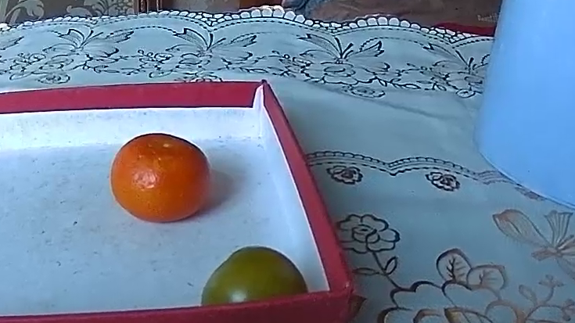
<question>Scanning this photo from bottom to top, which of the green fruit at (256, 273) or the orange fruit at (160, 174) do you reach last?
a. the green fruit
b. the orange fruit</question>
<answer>b</answer>
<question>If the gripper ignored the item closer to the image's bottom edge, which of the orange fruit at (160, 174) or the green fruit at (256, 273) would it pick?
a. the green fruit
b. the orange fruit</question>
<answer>b</answer>
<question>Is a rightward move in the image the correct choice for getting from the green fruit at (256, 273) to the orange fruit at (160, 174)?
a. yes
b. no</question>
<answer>b</answer>
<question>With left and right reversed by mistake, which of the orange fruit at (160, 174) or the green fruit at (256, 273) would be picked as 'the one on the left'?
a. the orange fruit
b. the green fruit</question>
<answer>b</answer>
